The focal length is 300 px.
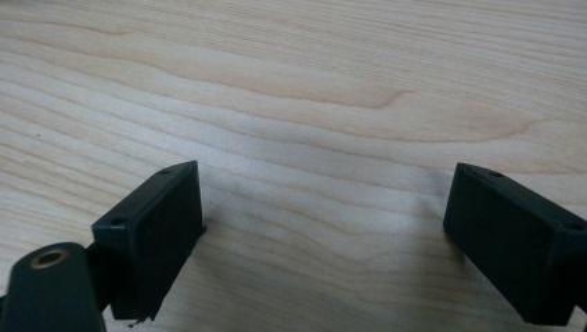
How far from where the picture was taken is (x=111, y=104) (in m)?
0.12

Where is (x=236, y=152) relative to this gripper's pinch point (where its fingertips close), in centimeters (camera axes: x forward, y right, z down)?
(0.2, -3.0, -1.1)

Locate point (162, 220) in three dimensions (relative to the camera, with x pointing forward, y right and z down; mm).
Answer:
(68, -29, 12)

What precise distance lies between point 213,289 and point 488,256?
76 millimetres

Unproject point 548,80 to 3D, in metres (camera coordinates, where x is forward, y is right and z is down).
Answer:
(0.129, 0.110, -0.037)

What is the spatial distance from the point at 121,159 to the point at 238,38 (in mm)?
77

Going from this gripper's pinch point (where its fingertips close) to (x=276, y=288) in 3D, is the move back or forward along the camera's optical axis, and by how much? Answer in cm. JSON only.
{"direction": "back", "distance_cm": 2.0}

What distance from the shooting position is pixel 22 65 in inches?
5.34

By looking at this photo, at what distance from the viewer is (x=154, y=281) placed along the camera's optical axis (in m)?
0.07

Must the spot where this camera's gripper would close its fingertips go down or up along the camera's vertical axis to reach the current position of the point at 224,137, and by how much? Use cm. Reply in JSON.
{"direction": "up", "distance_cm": 1.7}

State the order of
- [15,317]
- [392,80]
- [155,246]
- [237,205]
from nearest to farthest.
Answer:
[15,317] → [155,246] → [237,205] → [392,80]

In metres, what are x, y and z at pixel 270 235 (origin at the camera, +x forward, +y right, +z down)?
(0.099, -0.007, 0.023)

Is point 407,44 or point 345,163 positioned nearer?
point 345,163

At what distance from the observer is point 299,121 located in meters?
0.12

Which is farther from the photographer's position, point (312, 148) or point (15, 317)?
point (312, 148)

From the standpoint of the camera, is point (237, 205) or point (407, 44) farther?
point (407, 44)

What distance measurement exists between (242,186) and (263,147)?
0.057ft

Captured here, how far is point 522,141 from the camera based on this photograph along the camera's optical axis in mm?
115

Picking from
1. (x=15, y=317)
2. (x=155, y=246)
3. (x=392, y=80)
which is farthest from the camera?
(x=392, y=80)

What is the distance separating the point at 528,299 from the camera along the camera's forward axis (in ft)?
0.21

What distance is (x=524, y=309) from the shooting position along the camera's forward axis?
6.4cm

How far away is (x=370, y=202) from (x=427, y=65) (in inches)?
2.85

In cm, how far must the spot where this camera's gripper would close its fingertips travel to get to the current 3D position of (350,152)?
1.7

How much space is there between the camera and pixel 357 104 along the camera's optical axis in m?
0.12

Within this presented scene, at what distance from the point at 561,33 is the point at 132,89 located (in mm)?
199

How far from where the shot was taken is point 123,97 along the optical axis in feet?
0.42

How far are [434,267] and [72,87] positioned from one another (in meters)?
0.16
